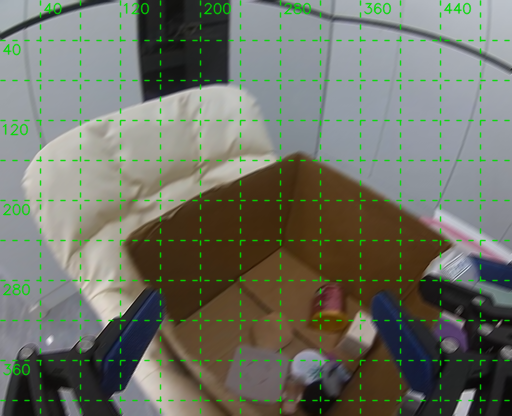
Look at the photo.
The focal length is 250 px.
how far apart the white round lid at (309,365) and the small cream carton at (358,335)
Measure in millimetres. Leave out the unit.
85

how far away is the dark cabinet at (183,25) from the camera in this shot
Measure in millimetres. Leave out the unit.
687

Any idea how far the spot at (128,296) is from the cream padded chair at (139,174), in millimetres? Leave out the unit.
210

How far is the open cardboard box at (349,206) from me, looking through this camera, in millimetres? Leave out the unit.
357

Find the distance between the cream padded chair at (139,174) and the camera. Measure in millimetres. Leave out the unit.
405

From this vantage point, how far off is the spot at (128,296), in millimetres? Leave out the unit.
320

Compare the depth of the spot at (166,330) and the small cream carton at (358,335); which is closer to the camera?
spot at (166,330)

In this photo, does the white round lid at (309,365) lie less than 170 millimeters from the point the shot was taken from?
Nope

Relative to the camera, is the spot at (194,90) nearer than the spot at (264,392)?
Nope

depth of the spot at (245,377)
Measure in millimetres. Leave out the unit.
280

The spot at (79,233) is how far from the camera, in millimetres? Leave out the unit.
296

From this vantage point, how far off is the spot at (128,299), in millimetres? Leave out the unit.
311

